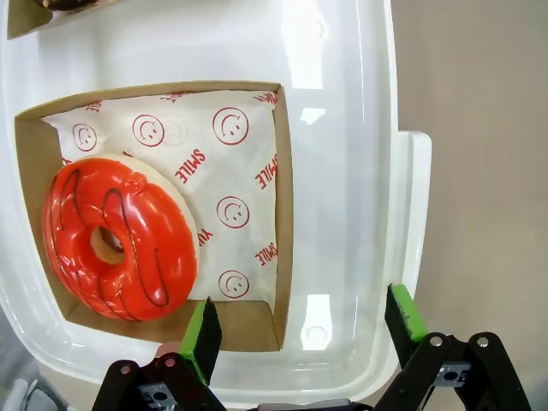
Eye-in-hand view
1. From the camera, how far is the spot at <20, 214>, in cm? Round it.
About 17 cm.
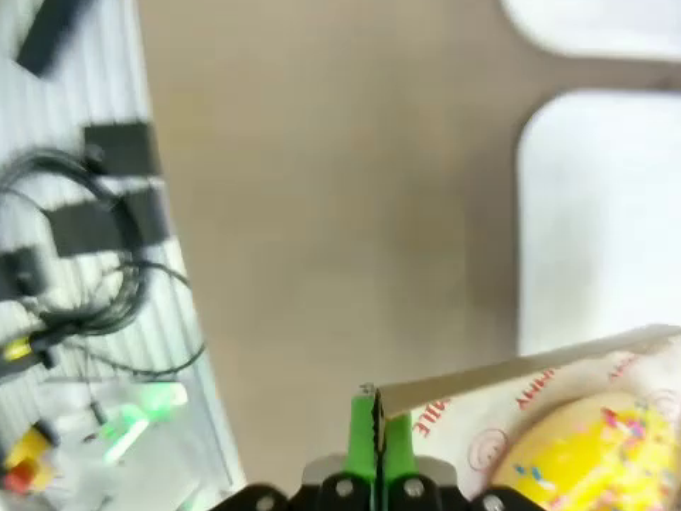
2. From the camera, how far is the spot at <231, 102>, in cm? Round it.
About 33 cm.
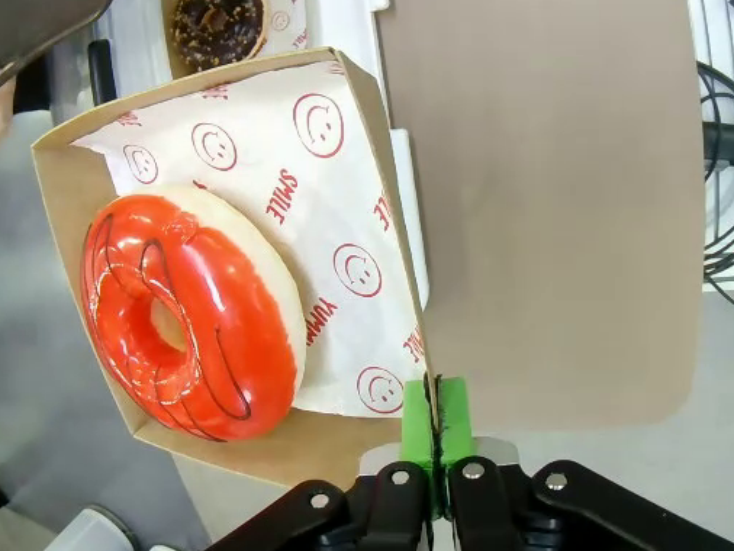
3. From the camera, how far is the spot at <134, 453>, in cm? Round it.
About 184 cm.
